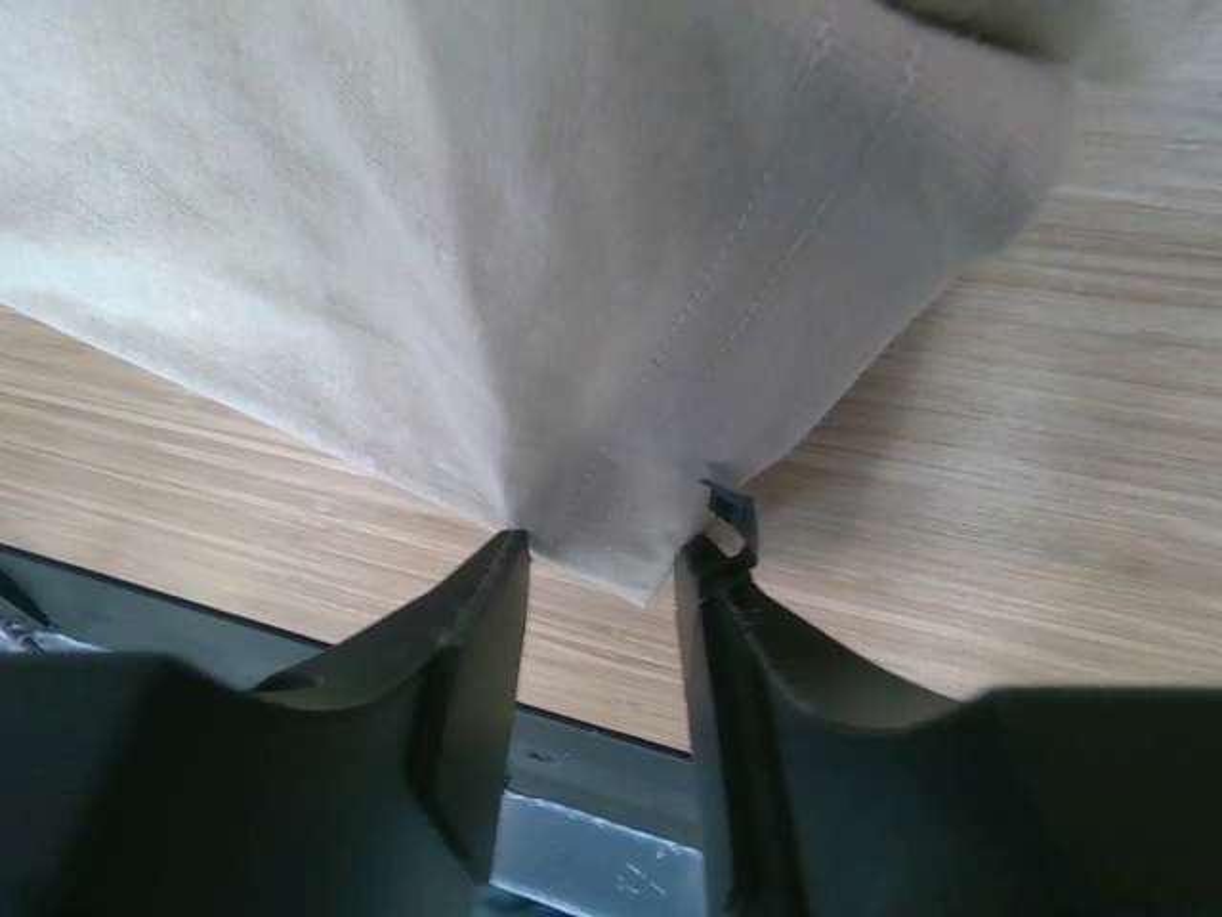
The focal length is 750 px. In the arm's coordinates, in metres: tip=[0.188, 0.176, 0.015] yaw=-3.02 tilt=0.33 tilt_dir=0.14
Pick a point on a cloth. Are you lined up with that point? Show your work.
Cloth: pixel (554, 258)
Going straight down, the gripper lands at: (599, 547)
Error right in the picture ≈ -0.006 m
Error up in the picture ≈ 0.066 m
Picture right, in the arm's axes = (cos(yaw), sin(yaw)) = (cos(-3.02), sin(-3.02)) = (-0.993, -0.121)
Picture up, in the arm's axes = (-sin(yaw), cos(yaw)) = (0.121, -0.993)
Move = error right · picture right + error up · picture up = -0.006 · (-0.993, -0.121) + 0.066 · (0.121, -0.993) = (0.014, -0.065) m
Goal = tip + move = (0.188, 0.176) + (0.014, -0.065) = (0.202, 0.111) m
Length of the move = √(0.014² + (-0.065)²) = 0.066 m
Lined up (within 0.02 m)? 0.066 ≥ 0.02, so no
